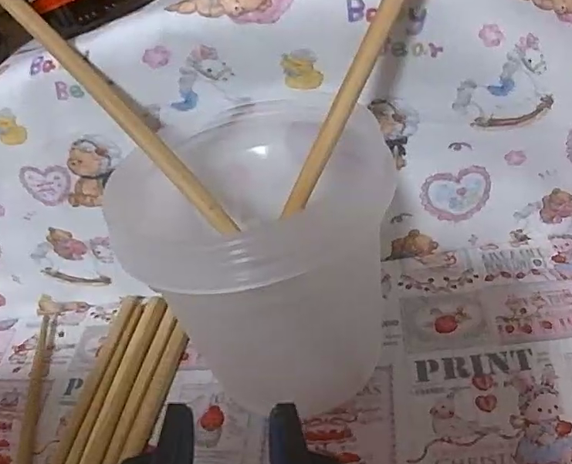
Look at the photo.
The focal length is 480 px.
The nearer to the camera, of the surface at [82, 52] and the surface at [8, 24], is the surface at [82, 52].
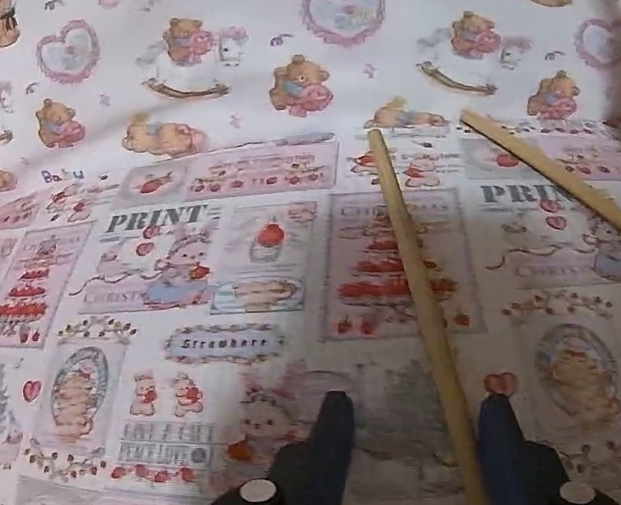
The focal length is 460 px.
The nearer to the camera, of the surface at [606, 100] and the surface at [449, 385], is the surface at [449, 385].
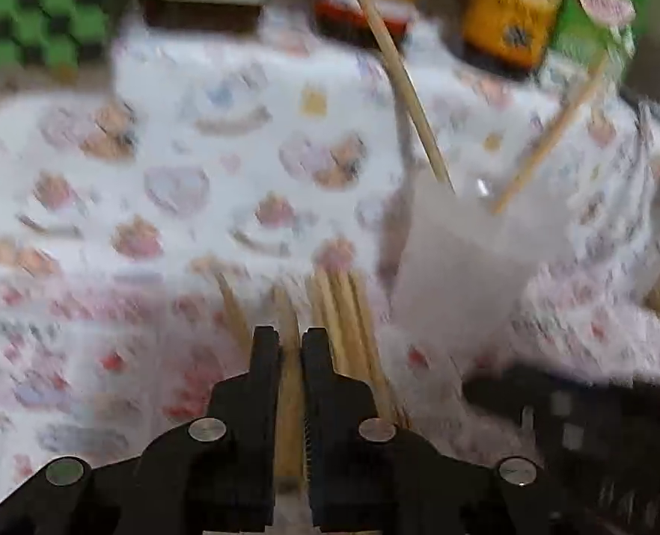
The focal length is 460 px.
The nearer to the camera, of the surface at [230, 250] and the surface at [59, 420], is the surface at [59, 420].
